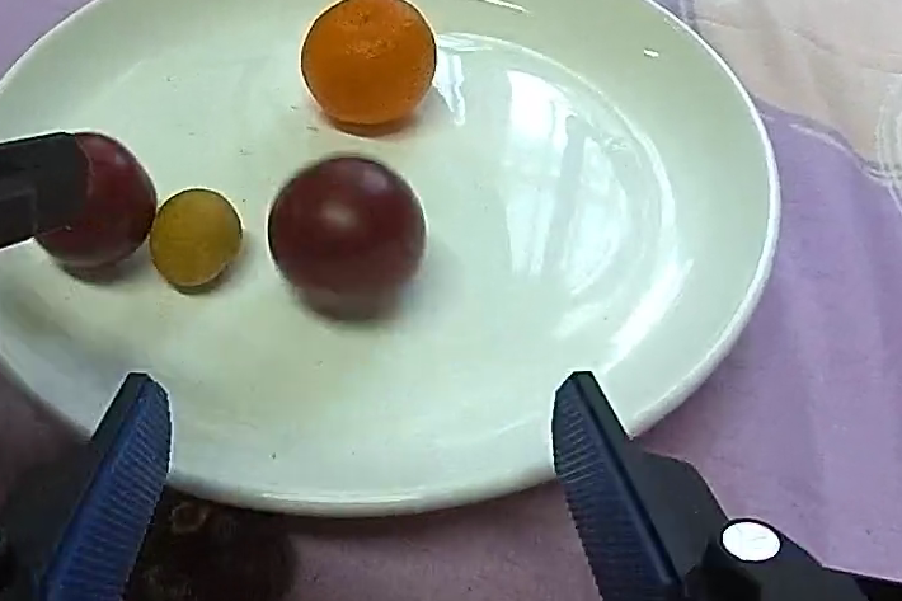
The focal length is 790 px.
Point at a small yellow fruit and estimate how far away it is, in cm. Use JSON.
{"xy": [195, 238], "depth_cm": 21.3}
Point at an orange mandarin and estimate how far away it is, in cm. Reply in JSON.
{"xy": [366, 60], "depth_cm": 25.2}
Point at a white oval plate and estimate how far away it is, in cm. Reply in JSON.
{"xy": [677, 341], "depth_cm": 18.3}
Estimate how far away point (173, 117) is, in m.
0.280
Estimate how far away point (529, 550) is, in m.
0.170
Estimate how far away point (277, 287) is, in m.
0.222
